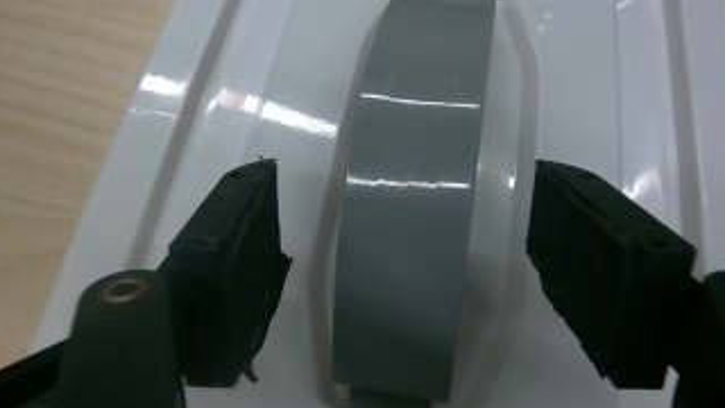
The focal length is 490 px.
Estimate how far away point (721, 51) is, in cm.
14.7
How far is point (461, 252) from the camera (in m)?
0.09
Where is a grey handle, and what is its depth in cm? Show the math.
Location: (415, 209)
Endpoints: (342, 192), (473, 206)
Span in the image = sqrt((473 - 342)**2 + (206 - 192)**2) = 132 px
True span ~ 2.5 cm
Distance = focal length * true span / span in the image = 490 * 2.5 / 132 = 9.3 cm
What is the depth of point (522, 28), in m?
0.16
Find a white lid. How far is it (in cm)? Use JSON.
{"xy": [676, 62], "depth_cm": 14.8}
